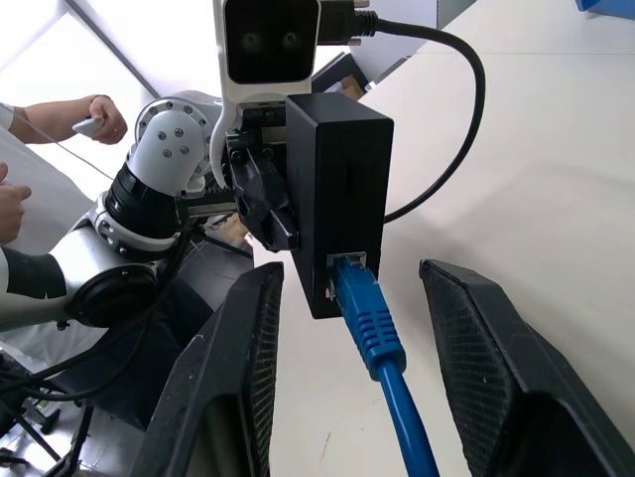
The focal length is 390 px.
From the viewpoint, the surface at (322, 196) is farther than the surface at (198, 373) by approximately 4.9 cm.
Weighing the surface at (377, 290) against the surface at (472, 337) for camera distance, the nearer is the surface at (472, 337).
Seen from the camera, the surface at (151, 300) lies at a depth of 29.2 cm.
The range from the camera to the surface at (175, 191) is 26.8 cm.
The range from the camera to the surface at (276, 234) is 13.8 cm.
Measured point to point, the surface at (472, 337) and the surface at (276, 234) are 8.2 cm apart.
